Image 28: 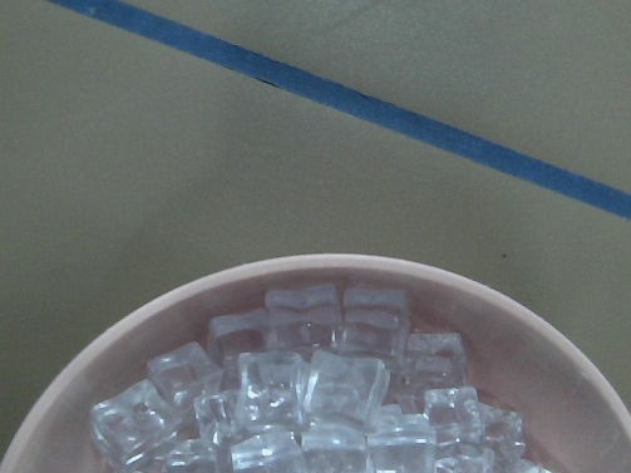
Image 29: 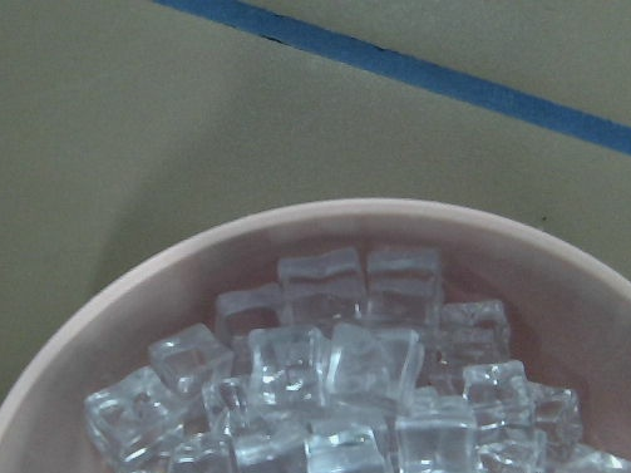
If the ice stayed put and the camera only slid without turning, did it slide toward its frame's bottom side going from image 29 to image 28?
No
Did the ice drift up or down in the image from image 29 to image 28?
Down
